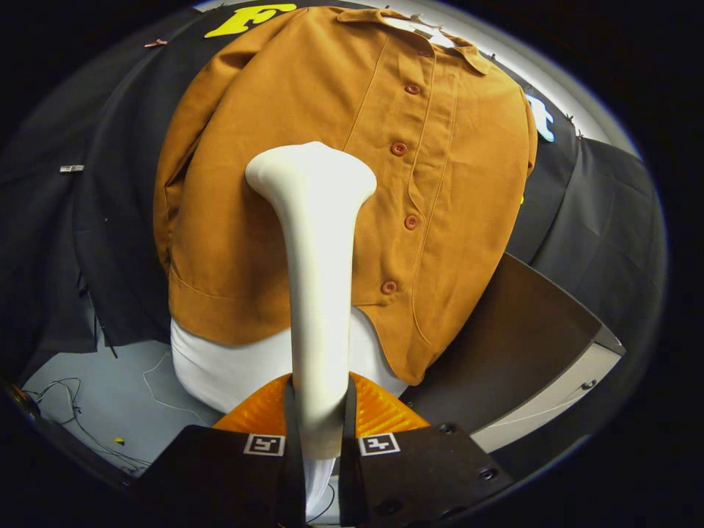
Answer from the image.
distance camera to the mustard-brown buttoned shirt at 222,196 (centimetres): 18
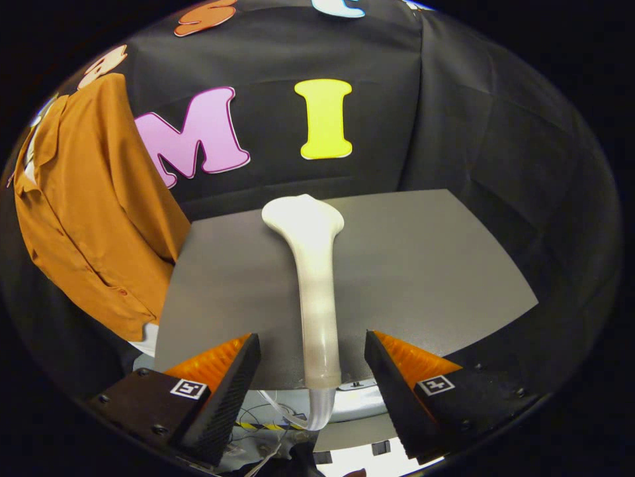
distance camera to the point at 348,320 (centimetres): 21
